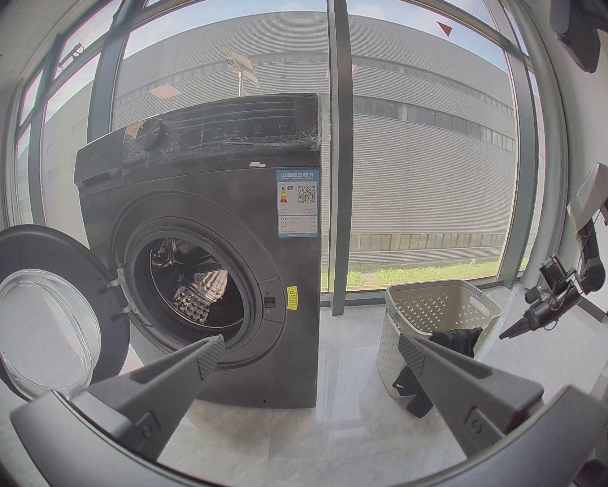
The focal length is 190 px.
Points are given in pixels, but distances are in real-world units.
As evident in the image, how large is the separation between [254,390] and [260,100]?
27.47 inches

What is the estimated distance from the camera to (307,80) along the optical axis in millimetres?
746

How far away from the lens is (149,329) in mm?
406

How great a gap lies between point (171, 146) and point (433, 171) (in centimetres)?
117.3

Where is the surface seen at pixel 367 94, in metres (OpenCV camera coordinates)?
(0.309, -0.727, 0.741)

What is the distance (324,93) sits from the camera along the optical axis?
2.532ft

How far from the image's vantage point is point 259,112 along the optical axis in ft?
0.828

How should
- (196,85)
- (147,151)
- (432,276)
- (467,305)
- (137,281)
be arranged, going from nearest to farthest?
(147,151) < (137,281) < (467,305) < (196,85) < (432,276)

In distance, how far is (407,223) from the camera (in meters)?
0.991

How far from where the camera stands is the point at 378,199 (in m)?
0.945

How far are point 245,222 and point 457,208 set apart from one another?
1.269 meters

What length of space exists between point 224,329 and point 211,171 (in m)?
0.410

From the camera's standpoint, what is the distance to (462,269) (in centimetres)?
111.0

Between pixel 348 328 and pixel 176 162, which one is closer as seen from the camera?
pixel 176 162

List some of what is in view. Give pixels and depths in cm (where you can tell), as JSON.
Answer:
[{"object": "garment", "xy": [459, 341], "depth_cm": 37.5}, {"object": "round door", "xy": [45, 314]}, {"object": "basket", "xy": [438, 306], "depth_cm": 65.2}, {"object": "washing machine", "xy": [251, 205], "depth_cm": 29.9}]

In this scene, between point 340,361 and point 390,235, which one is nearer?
point 340,361

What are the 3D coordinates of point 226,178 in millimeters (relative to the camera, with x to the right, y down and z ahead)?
(-126, -106, 283)

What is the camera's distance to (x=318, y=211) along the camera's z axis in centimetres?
30.6
